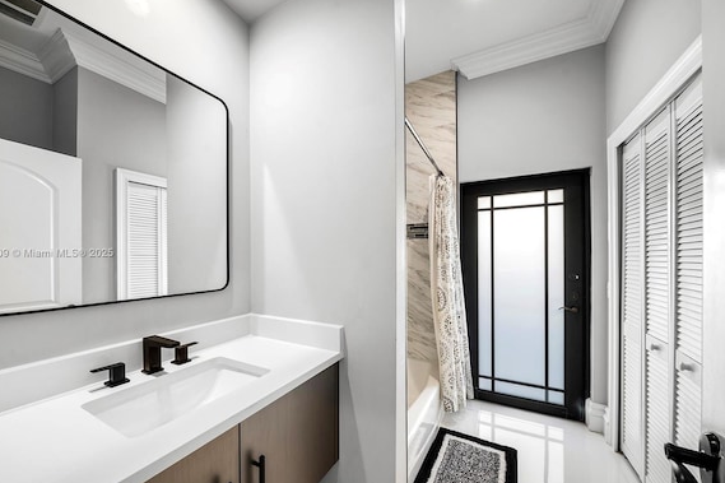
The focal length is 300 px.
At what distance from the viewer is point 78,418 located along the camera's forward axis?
0.82 metres

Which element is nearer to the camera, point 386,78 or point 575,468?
point 386,78

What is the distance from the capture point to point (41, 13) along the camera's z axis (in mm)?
992

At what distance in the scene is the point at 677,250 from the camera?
135 centimetres

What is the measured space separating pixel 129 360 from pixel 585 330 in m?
2.74

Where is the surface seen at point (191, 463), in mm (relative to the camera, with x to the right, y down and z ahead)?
(-434, 564, 746)

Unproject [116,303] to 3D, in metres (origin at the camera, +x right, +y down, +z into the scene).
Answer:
(-0.92, 0.24, 1.12)

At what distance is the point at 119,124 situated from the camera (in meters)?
1.16

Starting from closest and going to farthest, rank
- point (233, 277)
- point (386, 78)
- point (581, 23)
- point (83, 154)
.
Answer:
1. point (83, 154)
2. point (386, 78)
3. point (233, 277)
4. point (581, 23)

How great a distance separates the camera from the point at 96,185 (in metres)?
1.08

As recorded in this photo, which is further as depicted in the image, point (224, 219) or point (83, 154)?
point (224, 219)

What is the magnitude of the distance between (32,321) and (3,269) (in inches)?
6.9

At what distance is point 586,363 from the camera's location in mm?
2211

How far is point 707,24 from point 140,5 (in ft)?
5.78

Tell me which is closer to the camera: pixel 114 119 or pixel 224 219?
pixel 114 119

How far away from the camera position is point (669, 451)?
552 millimetres

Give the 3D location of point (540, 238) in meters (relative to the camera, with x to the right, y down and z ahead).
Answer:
(1.39, -0.02, 2.40)

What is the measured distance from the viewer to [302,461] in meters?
1.12

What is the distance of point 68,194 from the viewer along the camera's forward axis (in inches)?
39.7

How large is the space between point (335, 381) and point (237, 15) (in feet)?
6.45

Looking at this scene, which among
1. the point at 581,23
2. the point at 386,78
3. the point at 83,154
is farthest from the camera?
the point at 581,23

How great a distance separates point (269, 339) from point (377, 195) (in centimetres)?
92

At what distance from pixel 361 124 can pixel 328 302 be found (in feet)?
2.68
